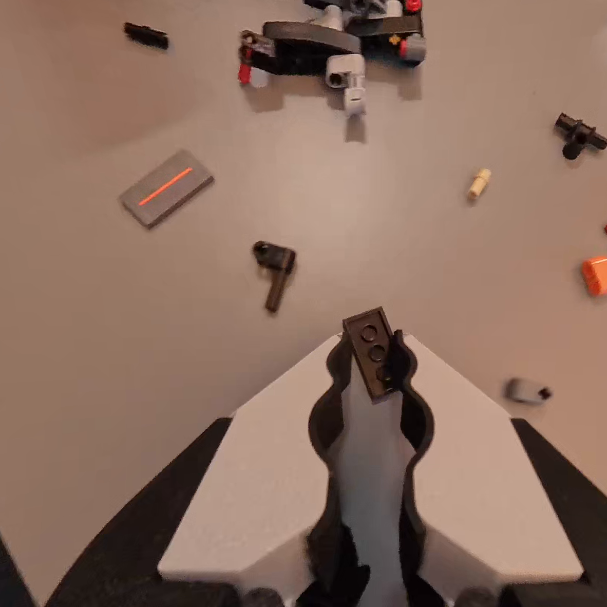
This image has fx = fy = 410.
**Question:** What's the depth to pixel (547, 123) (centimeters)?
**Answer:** 18.2 centimeters.

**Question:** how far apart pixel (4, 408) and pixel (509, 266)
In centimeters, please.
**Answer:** Approximately 19.1 centimeters.

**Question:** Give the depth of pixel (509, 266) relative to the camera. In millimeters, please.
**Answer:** I'd estimate 161 millimeters.

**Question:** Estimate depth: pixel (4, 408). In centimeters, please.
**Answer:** 15.7 centimeters, roughly.

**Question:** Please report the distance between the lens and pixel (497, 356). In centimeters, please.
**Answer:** Roughly 14.9 centimeters from the viewpoint.

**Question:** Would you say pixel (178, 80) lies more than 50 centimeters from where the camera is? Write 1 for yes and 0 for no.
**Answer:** 0

